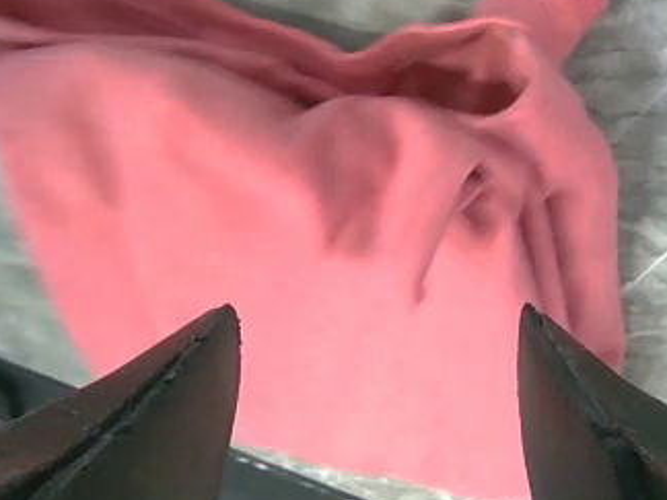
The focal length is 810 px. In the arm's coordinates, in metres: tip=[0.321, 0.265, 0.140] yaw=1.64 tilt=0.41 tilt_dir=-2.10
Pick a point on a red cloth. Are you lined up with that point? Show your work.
Red cloth: pixel (379, 200)
Where the gripper would land: (478, 142)
Gap right in the picture ≈ -0.023 m
Gap up in the picture ≈ -0.017 m
Picture right, in the arm's axes = (cos(yaw), sin(yaw)) = (cos(1.64), sin(1.64)) = (-0.069, 0.998)
Picture up, in the arm's axes = (-sin(yaw), cos(yaw)) = (-0.998, -0.069)
Move = gap right · picture right + gap up · picture up = -0.023 · (-0.069, 0.998) + (-0.017) · (-0.998, -0.069) = (0.019, -0.022) m
Goal = tip + move = (0.321, 0.265) + (0.019, -0.022) = (0.340, 0.243) m
Length of the move = √(0.019² + (-0.022)²) = 0.029 m
Lined up (within 0.02 m)? 0.029 ≥ 0.02, so no
